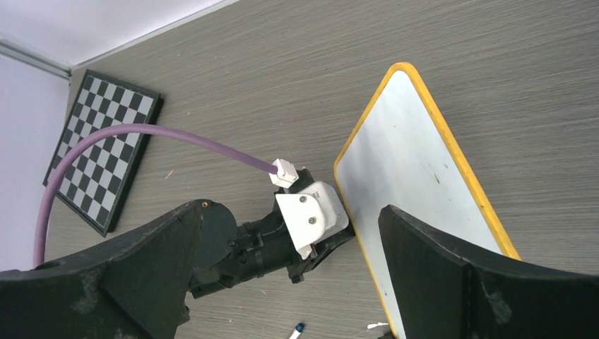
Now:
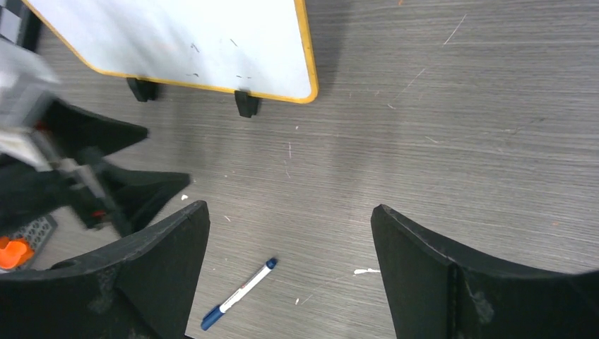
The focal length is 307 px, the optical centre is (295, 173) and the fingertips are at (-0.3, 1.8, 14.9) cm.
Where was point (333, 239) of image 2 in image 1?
[347, 300]
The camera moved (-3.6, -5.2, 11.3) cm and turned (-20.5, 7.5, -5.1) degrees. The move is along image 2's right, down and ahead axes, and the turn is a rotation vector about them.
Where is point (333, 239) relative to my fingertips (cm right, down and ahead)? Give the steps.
Same point in image 1: (347, 300)
Lens distortion: small
Without the rotation = (347, 300) rotated by (20.5, -7.5, 5.1) degrees = (298, 185)
Disparity in y = 185 - 239 = -54 px
Pixels from centre = 185 - 173 = 12 px
Depth = (focal length × move down - pixels from centre × move ahead) / disparity = (307 × (-5.2) - 12 × 11.3) / (-54) = (-1596.4 - 135.6) / (-54) = -1732 / (-54) = 32.1 cm
Right of the camera = (x - centre x) × depth / focal length = (333 - 295) × 32.1 / 307 = 4.0 cm
Down from the camera = (y - centre y) × depth / focal length = (239 - 173) × 32.1 / 307 = 6.9 cm
From the fingertips = (right, down, depth) - fingertips = (4.0, 6.9, 32.1) - (-0.3, 1.8, 14.9) = (4.3, 5.1, 17.2) cm
Would the fingertips close on that exact spot? no
